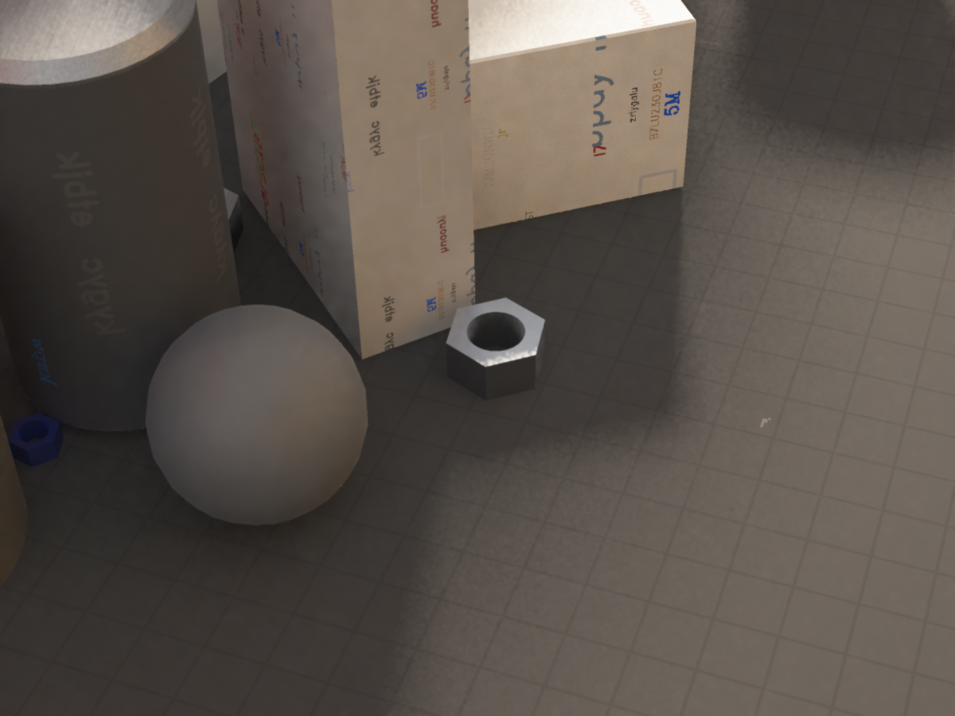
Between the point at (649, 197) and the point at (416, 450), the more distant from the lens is the point at (649, 197).
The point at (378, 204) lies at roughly 0.46 m from the camera.
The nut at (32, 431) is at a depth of 0.48 m.
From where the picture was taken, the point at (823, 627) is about 0.43 m away.
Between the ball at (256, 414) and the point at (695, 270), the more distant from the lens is the point at (695, 270).
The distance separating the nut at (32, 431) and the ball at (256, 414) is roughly 0.09 m.
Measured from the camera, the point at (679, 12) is 0.52 m away.
